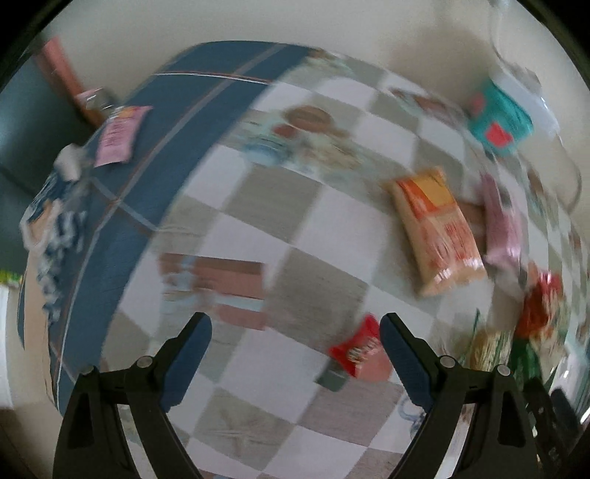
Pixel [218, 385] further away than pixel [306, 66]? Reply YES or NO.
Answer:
NO
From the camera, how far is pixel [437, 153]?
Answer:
It's 19.7cm away.
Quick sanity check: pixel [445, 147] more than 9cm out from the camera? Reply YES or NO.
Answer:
YES
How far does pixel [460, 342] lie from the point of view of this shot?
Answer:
Its depth is about 14.6cm.
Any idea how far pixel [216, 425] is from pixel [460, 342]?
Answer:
Straight line: 21.3cm.
